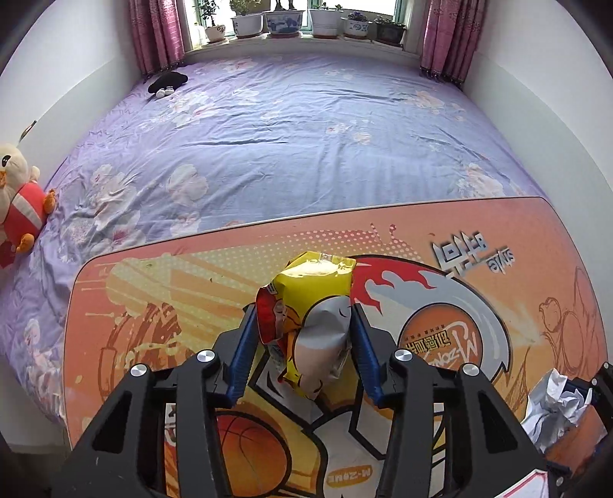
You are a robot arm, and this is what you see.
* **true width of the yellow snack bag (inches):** 1.6
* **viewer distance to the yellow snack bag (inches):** 3.9
